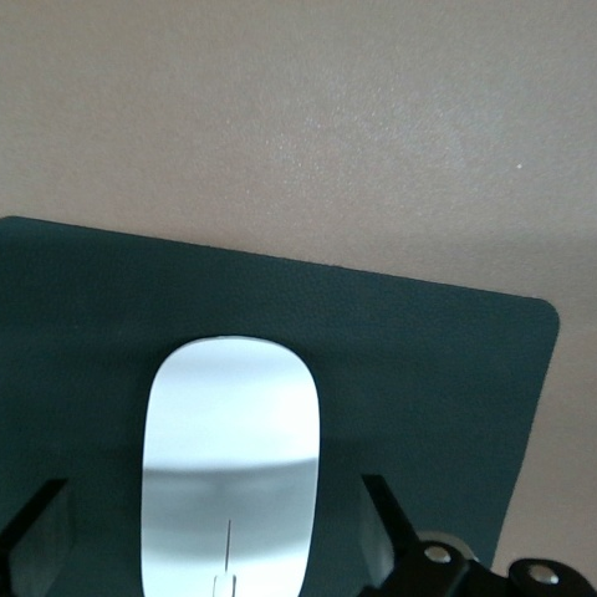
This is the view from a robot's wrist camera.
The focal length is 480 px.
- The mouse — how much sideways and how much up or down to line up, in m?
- 0.004 meters to the right and 0.005 meters up.
